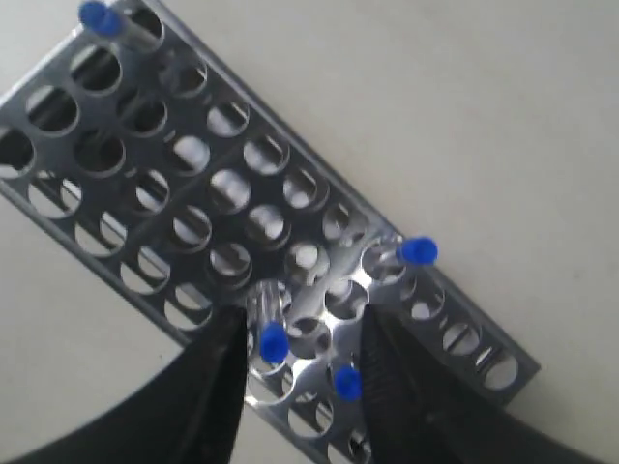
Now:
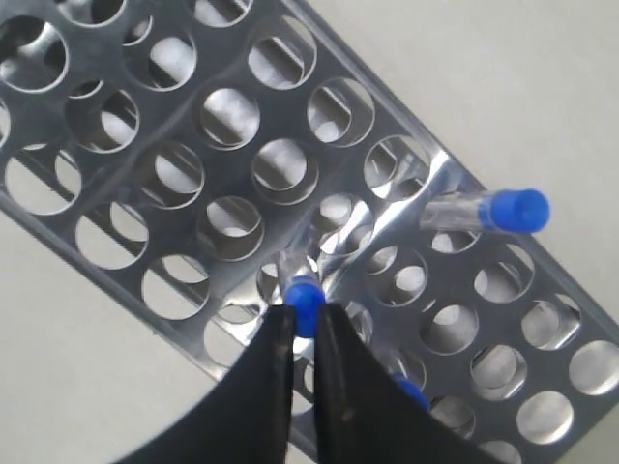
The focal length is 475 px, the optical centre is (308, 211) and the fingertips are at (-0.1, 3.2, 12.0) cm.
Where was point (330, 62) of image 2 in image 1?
[299, 157]
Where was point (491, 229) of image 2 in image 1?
[404, 264]
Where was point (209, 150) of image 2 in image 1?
[215, 212]
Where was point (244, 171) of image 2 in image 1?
[239, 227]
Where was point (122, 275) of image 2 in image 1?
[151, 298]
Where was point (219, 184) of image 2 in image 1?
[221, 235]
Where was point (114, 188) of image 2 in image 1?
[149, 238]
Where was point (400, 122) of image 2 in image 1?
[347, 195]
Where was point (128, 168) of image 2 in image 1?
[159, 225]
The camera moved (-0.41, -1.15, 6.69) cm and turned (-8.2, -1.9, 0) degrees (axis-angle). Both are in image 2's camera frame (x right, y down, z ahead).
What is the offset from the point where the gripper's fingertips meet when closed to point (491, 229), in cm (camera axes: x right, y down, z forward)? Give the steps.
Same point in image 1: (404, 264)
Lens distortion: small
Without the rotation = (404, 264) rotated by (8.2, 1.9, 0) degrees = (420, 196)
Disparity in x = 420 - 491 = -71 px
Pixels from centre = 420 - 308 = 112 px
Depth = (focal length * move right - pixels from centre * move ahead) / disparity = (475 * (-0.41) - 112 * 6.69) / (-71) = (-194.75 - 749.28) / (-71) = -944.03 / (-71) = 13.3 cm
Right of the camera = (x - centre x) * depth / focal length = (491 - 308) * 13.3 / 475 = 5.1 cm
Down from the camera = (y - centre y) * depth / focal length = (229 - 211) * 13.3 / 475 = 0.5 cm
Offset = (right, down, depth) - fingertips = (5.1, 0.5, 13.3) - (-0.1, 3.2, 12.0) = (5.2, -2.7, 1.3) cm
Between the fingers? no
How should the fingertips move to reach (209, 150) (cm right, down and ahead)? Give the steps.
Same point in image 1: (215, 212)
Lens distortion: small
Without the rotation = (215, 212) rotated by (8.2, 1.9, 0) degrees = (230, 144)
Disparity in x = 230 - 209 = 21 px
Pixels from centre = 230 - 308 = -78 px
Depth = (focal length * move right - pixels from centre * move ahead) / disparity = (475 * (-0.41) - (-78) * 6.69) / 21 = (-194.75 - (-521.82)) / 21 = 327.07 / 21 = 15.6 cm
Right of the camera = (x - centre x) * depth / focal length = (209 - 308) * 15.6 / 475 = -3.3 cm
Down from the camera = (y - centre y) * depth / focal length = (150 - 211) * 15.6 / 475 = -2.0 cm
Offset = (right, down, depth) - fingertips = (-3.3, -2.0, 15.6) - (-0.1, 3.2, 12.0) = (-3.2, -5.2, 3.6) cm
Between the fingers? no
